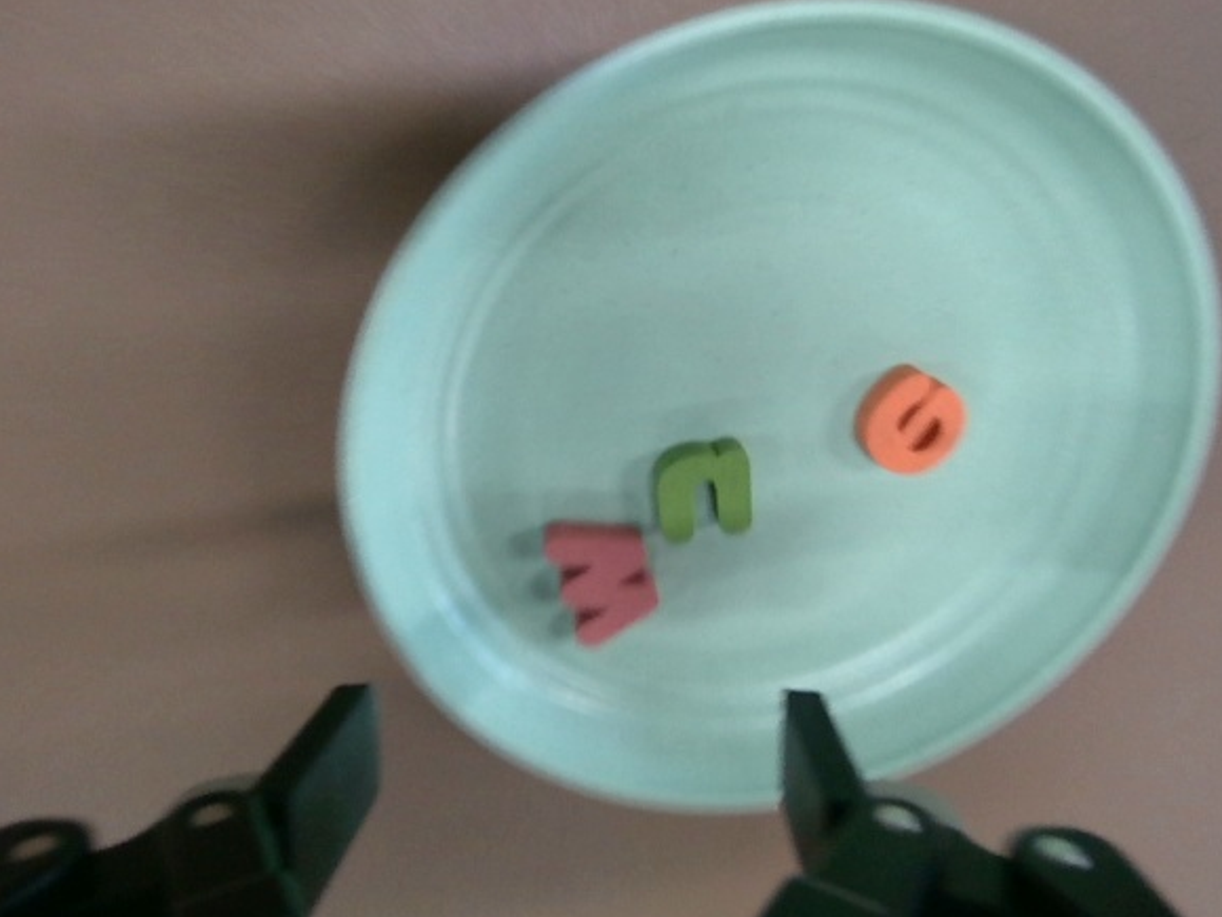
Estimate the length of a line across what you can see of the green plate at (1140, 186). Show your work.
Actual size ≈ 19.5 cm
Opposite edges: (345, 509), (1218, 294)
Size in pixels = √((1218 − 345)² + (509 − 294)²) = 899 px
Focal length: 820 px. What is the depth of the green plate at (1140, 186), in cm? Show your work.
Distance = focal length × actual size / size in pixels = 820 × 19.5 / 899 = 17.8 cm
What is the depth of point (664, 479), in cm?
19.8
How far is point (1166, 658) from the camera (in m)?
0.254
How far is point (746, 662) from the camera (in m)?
0.227
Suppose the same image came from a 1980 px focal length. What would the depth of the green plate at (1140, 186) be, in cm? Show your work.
Distance = focal length × actual size / size in pixels = 1980 × 19.5 / 899 = 42.9 cm
